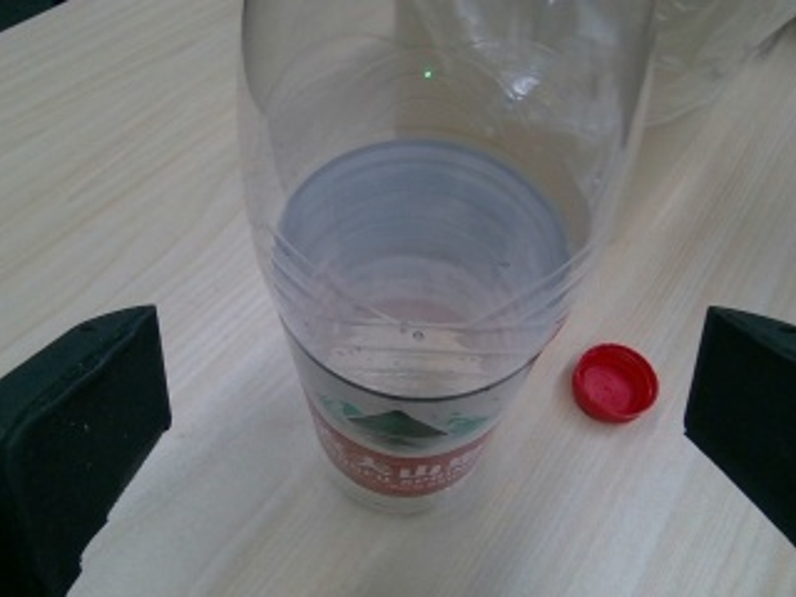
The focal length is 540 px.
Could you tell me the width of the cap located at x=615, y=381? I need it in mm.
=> 35 mm
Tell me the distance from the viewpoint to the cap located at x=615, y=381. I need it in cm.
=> 23.2 cm
